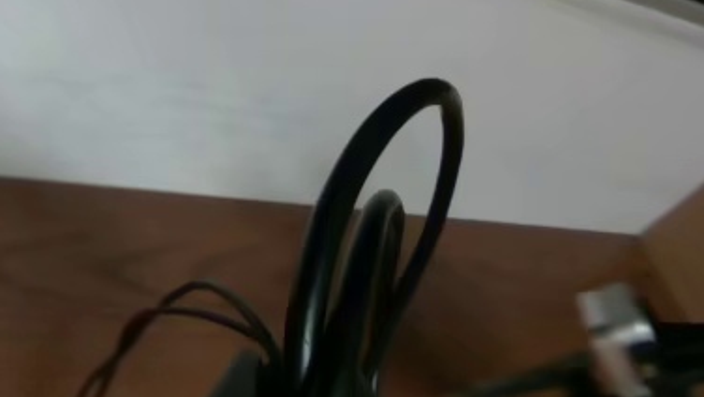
Operator: Work out which of the spot at (259,120) and the spot at (103,375) is closer to the camera.
a) the spot at (259,120)
b) the spot at (103,375)
Robot: b
Operator: Check whether the spot at (598,77) lies at a greater depth than the spot at (238,386).
a) Yes
b) No
Robot: a
Operator: How much is the distance from the spot at (6,120) to the spot at (103,375)?
a) 46.4 cm
b) 25.3 cm
Robot: b
Operator: Guess how far the spot at (227,233) is from the lens.
a) 298.1 cm
b) 69.2 cm
c) 33.3 cm
d) 143.6 cm
Robot: b
Operator: Report the depth value at the spot at (6,120).
a) 53.9 cm
b) 25.0 cm
Robot: a
Operator: camera to the spot at (412,62) distance pls
a) 30.7 cm
b) 126.4 cm
c) 15.2 cm
d) 62.3 cm
Robot: d
